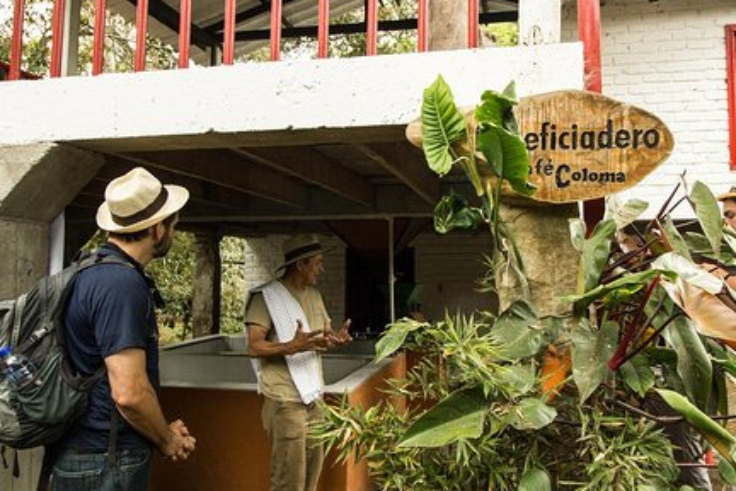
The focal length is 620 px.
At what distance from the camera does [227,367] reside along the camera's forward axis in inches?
229

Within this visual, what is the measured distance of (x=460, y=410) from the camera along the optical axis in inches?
62.3

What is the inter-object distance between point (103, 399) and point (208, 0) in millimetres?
5245

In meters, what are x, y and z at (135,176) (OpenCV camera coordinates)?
(-0.89, -0.27, 2.48)

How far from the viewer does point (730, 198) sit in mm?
2724

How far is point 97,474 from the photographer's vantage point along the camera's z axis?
2227 mm

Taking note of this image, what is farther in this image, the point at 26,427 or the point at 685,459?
the point at 685,459

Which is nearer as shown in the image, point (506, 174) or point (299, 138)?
point (506, 174)

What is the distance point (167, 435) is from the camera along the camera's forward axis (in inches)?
91.0

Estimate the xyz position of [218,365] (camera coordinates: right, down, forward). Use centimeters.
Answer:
(-136, 112, 587)

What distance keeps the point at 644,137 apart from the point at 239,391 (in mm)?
3345

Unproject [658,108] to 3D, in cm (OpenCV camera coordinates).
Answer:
(290, -136, 590)

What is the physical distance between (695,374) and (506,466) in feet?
1.76

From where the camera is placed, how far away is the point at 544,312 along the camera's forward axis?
1.83 m

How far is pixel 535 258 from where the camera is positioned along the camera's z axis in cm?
186

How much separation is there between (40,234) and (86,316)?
1291 mm

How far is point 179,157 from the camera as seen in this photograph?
3667 mm

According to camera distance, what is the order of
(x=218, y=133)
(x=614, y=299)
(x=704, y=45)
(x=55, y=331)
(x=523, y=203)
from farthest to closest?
1. (x=704, y=45)
2. (x=218, y=133)
3. (x=55, y=331)
4. (x=523, y=203)
5. (x=614, y=299)

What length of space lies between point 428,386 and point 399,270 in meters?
6.75

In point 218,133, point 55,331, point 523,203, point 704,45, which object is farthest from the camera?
point 704,45

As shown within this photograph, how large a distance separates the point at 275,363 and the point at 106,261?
1.47m

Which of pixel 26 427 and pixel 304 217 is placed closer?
pixel 26 427

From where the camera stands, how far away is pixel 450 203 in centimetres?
192
